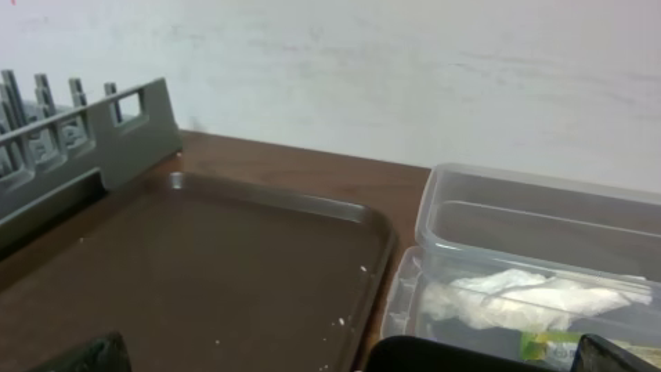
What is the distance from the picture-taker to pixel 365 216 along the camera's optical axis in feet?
1.561

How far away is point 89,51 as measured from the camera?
27.52 inches

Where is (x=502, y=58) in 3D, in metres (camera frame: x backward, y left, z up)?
(-0.535, -0.205, 0.151)

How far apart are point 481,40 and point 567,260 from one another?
288 millimetres

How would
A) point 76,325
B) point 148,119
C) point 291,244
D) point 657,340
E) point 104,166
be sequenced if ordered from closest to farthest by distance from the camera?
point 657,340, point 76,325, point 291,244, point 104,166, point 148,119

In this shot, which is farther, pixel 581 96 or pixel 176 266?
pixel 581 96

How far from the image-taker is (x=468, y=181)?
1.207 feet

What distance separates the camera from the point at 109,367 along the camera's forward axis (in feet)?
0.289

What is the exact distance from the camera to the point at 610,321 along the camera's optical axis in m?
0.277

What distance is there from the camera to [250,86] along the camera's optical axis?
0.645 meters

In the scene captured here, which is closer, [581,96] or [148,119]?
[581,96]

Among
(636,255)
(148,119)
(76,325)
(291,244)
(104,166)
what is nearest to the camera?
(76,325)

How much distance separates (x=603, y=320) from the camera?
0.913ft

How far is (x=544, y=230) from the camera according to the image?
0.366 m

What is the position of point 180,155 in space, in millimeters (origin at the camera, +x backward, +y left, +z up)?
(-618, 203, 41)

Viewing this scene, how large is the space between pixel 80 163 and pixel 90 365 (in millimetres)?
447

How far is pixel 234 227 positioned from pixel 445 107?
30.8 centimetres

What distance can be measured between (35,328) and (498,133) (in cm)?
52.2

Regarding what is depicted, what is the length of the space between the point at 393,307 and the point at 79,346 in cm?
23.1

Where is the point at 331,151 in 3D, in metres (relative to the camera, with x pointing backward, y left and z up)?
(-0.647, -0.002, 0.049)

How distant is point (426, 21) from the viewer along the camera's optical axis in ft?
1.784

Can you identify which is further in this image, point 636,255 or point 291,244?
point 291,244

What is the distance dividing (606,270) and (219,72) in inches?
21.07
